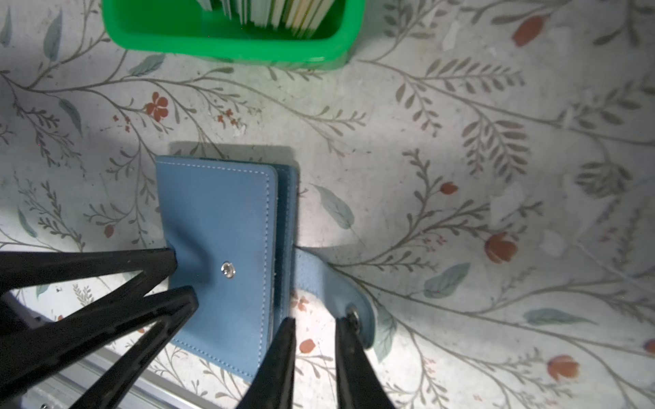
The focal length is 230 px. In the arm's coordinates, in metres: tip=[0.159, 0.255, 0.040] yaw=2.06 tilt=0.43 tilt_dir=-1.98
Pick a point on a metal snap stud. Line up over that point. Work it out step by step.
Metal snap stud: pixel (228, 270)
Going straight down, the gripper lands at: (326, 298)
Error right in the image ≈ -0.049 m
Error up in the image ≈ 0.014 m
Image right, in the arm's axes = (cos(yaw), sin(yaw)) = (cos(2.06), sin(2.06)) = (-0.470, 0.883)
Image up, in the arm's axes = (-sin(yaw), cos(yaw)) = (-0.883, -0.470)
Move = error right × image right + error up × image up = -0.049 × (-0.470, 0.883) + 0.014 × (-0.883, -0.470) = (0.011, -0.050) m
Target = tip + move = (0.159, 0.255) + (0.011, -0.050) = (0.170, 0.205) m
Distance to move = √(0.011² + (-0.050)²) = 0.051 m
Lined up to begin with (within 0.02 m)? 0.051 ≥ 0.02, so no
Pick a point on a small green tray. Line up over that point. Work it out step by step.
Small green tray: pixel (164, 26)
Going straight down, the gripper lands at: (326, 298)
Error right in the image ≈ -0.068 m
Error up in the image ≈ 0.120 m
Image right, in the arm's axes = (cos(yaw), sin(yaw)) = (cos(2.06), sin(2.06)) = (-0.470, 0.883)
Image up, in the arm's axes = (-sin(yaw), cos(yaw)) = (-0.883, -0.470)
Move = error right × image right + error up × image up = -0.068 × (-0.470, 0.883) + 0.120 × (-0.883, -0.470) = (-0.074, -0.116) m
Target = tip + move = (0.159, 0.255) + (-0.074, -0.116) = (0.085, 0.139) m
Distance to move = √((-0.074)² + (-0.116)²) = 0.138 m
Lined up to begin with (within 0.02 m)? 0.138 ≥ 0.02, so no
